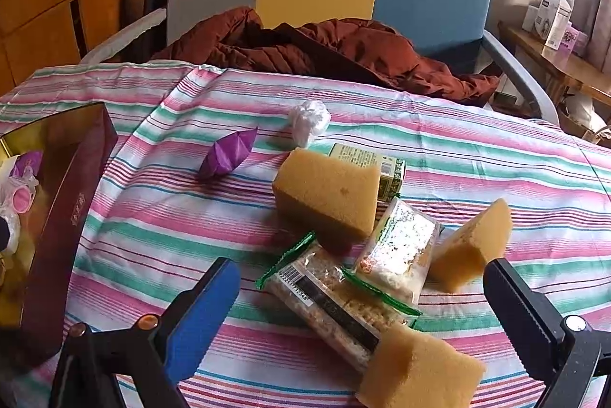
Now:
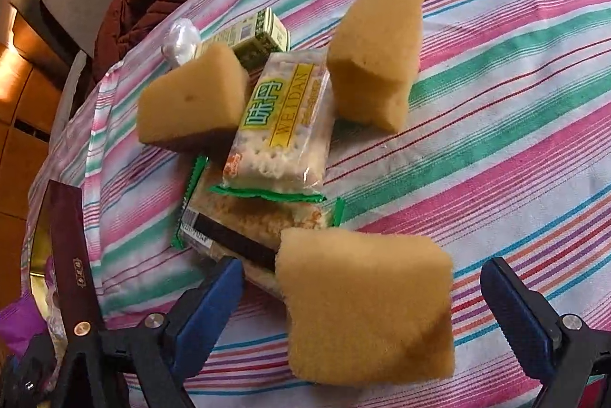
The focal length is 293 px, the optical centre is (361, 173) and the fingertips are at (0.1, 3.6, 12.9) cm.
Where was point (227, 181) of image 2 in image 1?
[356, 271]
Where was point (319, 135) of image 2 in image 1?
[423, 275]
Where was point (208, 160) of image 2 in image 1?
[319, 240]
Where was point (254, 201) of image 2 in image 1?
[367, 293]
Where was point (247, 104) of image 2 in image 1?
[378, 224]
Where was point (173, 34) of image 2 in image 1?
[316, 115]
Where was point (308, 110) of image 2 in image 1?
[422, 256]
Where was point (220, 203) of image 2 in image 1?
[325, 278]
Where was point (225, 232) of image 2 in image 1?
[328, 301]
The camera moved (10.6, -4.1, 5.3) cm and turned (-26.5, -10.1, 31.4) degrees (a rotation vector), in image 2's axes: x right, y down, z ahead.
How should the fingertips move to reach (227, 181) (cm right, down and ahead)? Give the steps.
Match in image 1: (356, 271)
Lens distortion: small
Without the rotation = (356, 271) rotated by (26.5, 10.1, -31.4) degrees = (420, 113)
Shift in x = 420 - 227 = 193 px
Pixels from centre = 420 - 361 = 59 px
Depth = (focal length · move right - pixels from centre · move ahead) / shift = (293 · 10.6 - 59 · 5.3) / 193 = (3105.8 - 312.7) / 193 = 2793.1 / 193 = 14.5 cm
Right of the camera ≈ -7.2 cm
Down from the camera ≈ 0.4 cm
Offset = (right, down, depth) - fingertips = (-7.2, 0.4, 14.5) - (0.1, 3.6, 12.9) = (-7.3, -3.2, 1.6) cm
Between the fingers? no
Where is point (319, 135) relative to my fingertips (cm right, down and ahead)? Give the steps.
Match in image 1: (423, 275)
Lens distortion: small
Without the rotation = (423, 275) rotated by (26.5, 10.1, -31.4) degrees = (485, 80)
Shift in x = 485 - 319 = 166 px
Pixels from centre = 485 - 361 = 124 px
Depth = (focal length · move right - pixels from centre · move ahead) / shift = (293 · 10.6 - 124 · 5.3) / 166 = (3105.8 - 657.2) / 166 = 2448.6 / 166 = 14.8 cm
Right of the camera = (x - centre x) · depth / focal length = (319 - 361) · 14.8 / 293 = -2.1 cm
Down from the camera = (y - centre y) · depth / focal length = (135 - 173) · 14.8 / 293 = -1.9 cm
Offset = (right, down, depth) - fingertips = (-2.1, -1.9, 14.8) - (0.1, 3.6, 12.9) = (-2.2, -5.5, 1.9) cm
Between the fingers? no
